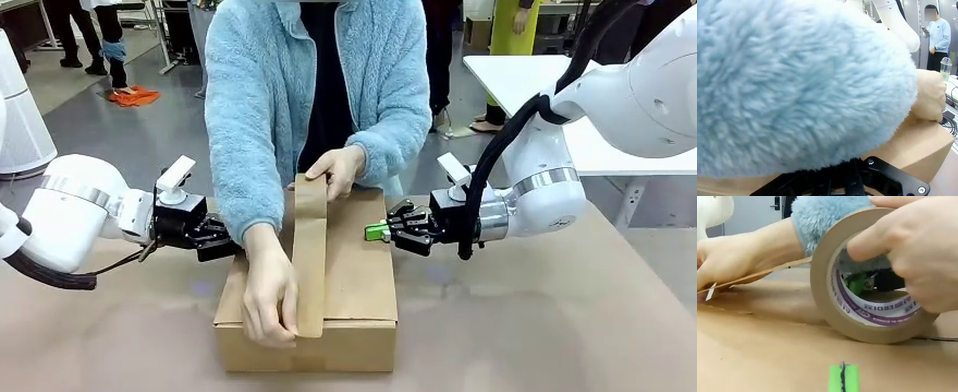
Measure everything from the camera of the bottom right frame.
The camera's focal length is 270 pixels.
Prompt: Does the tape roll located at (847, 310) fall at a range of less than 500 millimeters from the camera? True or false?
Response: true

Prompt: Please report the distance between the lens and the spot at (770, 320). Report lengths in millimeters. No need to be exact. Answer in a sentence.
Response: Its depth is about 258 millimeters.

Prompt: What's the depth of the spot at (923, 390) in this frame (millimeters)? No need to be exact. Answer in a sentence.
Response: I'd say 163 millimeters.

